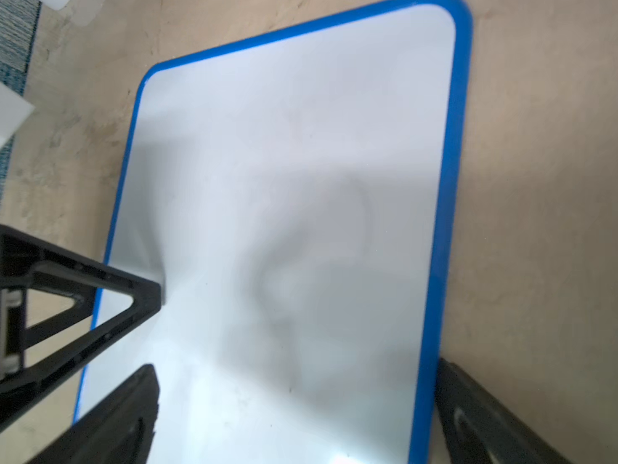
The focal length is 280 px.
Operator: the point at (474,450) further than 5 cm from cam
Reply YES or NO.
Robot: YES
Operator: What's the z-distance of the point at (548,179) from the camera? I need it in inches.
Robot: about 3.8 in
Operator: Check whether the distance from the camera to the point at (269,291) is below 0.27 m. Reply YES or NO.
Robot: YES
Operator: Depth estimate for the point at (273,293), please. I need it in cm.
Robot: about 13.8 cm
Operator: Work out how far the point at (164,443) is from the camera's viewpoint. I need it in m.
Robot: about 0.157 m
